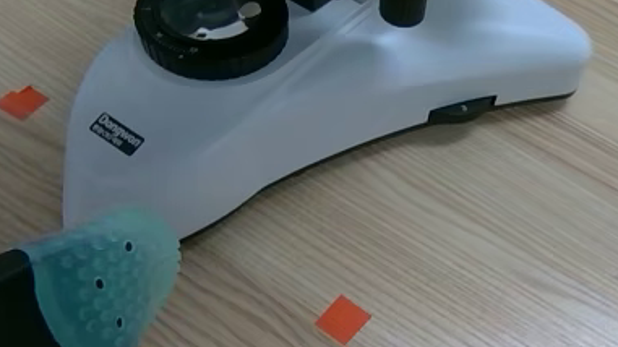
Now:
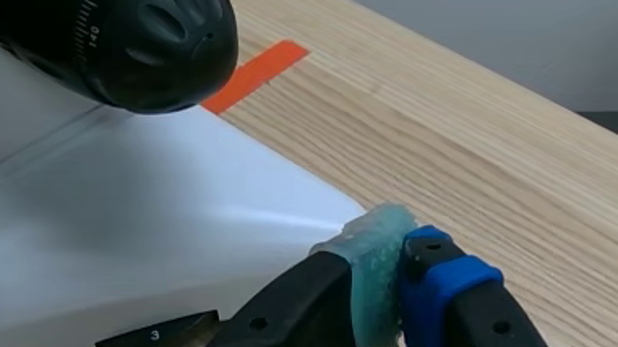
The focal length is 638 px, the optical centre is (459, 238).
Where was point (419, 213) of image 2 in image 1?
[598, 48]
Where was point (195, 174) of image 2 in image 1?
[486, 1]
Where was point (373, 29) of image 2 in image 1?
out of view
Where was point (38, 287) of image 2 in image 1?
[417, 64]
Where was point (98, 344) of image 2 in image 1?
[430, 112]
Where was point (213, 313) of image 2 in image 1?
[493, 98]
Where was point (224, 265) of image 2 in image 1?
[509, 62]
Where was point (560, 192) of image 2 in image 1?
out of view
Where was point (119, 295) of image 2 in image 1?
[455, 75]
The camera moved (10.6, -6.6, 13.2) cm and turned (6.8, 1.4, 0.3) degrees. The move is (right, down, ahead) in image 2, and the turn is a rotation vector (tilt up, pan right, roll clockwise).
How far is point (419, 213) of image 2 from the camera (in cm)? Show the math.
In image 1: (598, 48)
Lens distortion: small
With the camera's turn undone = (598, 48) rotated by (-6.8, -1.4, -0.3) degrees = (577, 128)
Parallax in x = 577 − 419 = 158 px
Pixels from centre = 577 − 459 = 118 px
Depth = (focal length × move right − pixels from centre × move ahead) / parallax = (638 × 10.6 − 118 × 13.2) / 158 = (6762.8 − 1557.6) / 158 = 5205.2 / 158 = 32.9 cm
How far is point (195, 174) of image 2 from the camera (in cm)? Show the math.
In image 1: (486, 1)
Lens distortion: small
With the camera's turn undone = (486, 1) rotated by (-6.8, -1.4, -0.3) degrees = (469, 84)
Parallax in x = 469 − 195 = 274 px
Pixels from centre = 469 − 459 = 10 px
Depth = (focal length × move right − pixels from centre × move ahead) / parallax = (638 × 10.6 − 10 × 13.2) / 274 = (6762.8 − 132) / 274 = 6630.8 / 274 = 24.2 cm
